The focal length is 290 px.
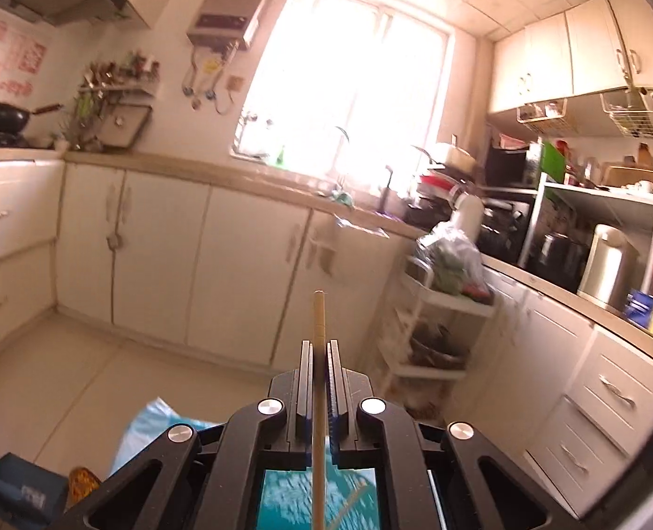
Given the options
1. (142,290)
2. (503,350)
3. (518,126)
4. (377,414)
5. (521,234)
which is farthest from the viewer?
(518,126)

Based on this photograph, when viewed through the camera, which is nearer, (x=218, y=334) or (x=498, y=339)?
(x=498, y=339)

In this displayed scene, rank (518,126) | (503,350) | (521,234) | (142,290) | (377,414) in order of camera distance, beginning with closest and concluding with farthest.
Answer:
(377,414) → (503,350) → (142,290) → (521,234) → (518,126)

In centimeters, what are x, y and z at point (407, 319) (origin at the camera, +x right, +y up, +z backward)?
(27.8, -18.3, -95.2)

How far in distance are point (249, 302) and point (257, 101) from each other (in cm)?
110.5

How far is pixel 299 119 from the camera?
1.46 meters

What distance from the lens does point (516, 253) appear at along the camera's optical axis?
1.09 metres

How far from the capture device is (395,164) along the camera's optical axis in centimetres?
159.9

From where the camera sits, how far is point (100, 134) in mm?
1077

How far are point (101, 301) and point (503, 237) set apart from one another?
1.85 m

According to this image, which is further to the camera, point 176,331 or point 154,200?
point 176,331

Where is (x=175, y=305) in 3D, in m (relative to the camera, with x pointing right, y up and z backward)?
(-0.598, -0.157, -1.022)

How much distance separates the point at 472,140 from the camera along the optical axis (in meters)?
1.48

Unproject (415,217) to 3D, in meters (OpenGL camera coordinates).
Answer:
(0.475, 0.257, -1.474)

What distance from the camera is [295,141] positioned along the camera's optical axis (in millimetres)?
1489

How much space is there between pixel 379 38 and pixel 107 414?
2340 mm

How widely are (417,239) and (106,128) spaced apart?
5.459 ft

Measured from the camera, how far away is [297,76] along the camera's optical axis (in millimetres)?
1400

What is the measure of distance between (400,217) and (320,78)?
3.123 feet

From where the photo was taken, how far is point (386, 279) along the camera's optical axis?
110.7 centimetres

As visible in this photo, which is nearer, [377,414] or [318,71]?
[377,414]

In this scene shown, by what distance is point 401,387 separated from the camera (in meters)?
1.03

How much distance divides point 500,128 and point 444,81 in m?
0.47
